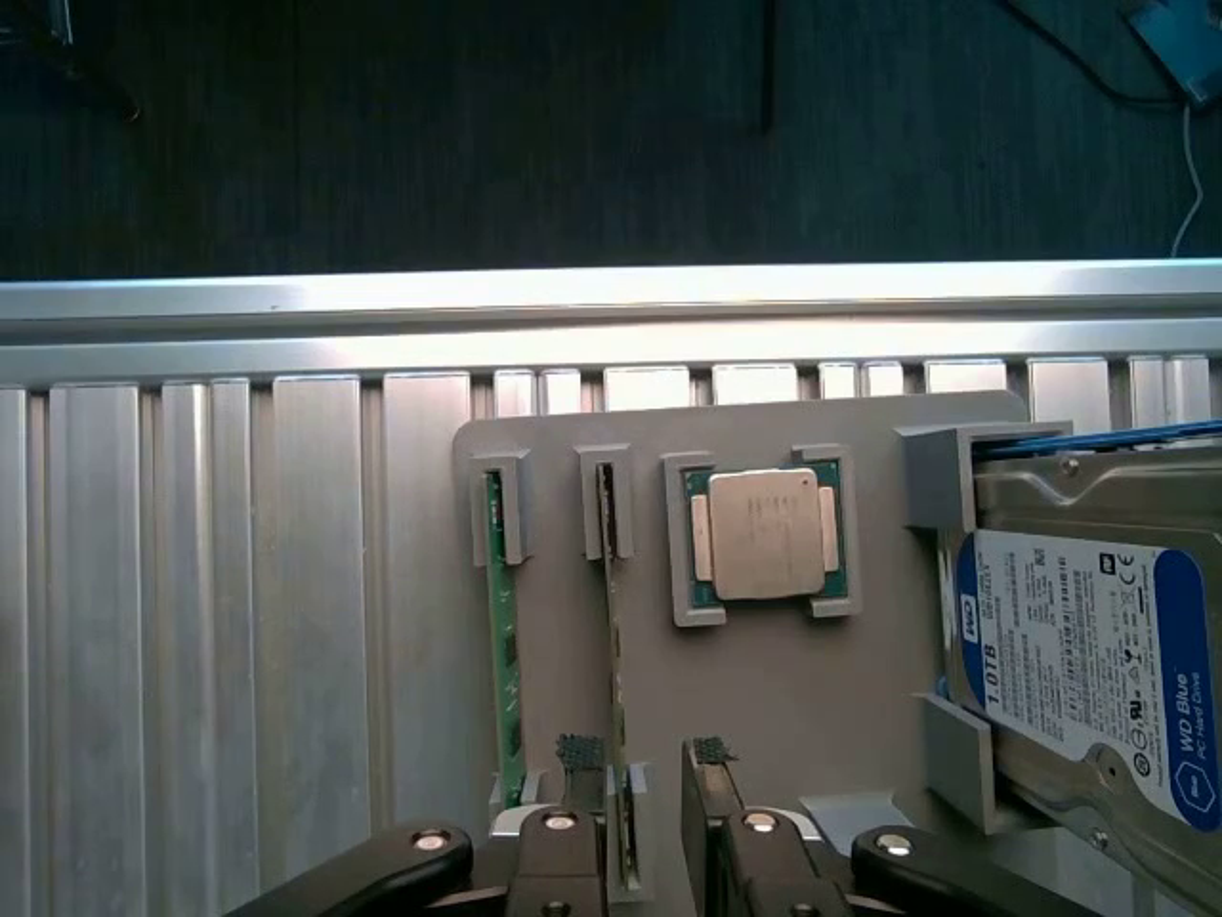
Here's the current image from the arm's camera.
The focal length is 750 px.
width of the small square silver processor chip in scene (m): 0.038
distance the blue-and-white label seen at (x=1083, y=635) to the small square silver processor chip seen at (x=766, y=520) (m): 0.096
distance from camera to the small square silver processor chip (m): 0.253
